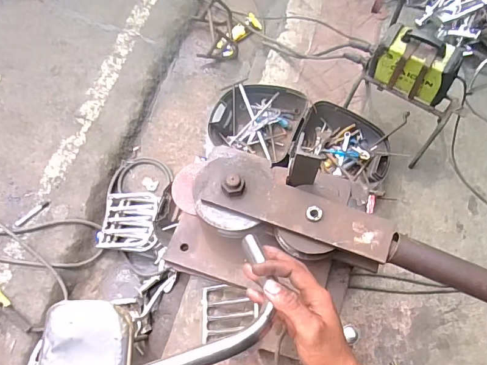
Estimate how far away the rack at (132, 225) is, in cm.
164.4
